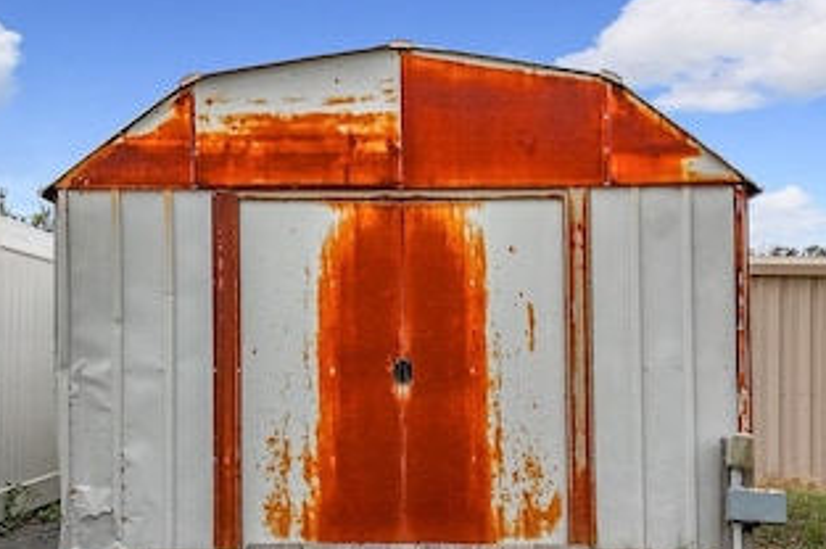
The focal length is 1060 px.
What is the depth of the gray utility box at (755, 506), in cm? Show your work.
Edge pixels: (724, 504), (787, 508)
True span ≈ 30.8 cm
Apparent span = √((787 − 724)² + (508 − 504)²) = 63 px
Distance = focal length × true span ÷ apparent span = 1060 × 30.8 ÷ 63 = 518.2 cm
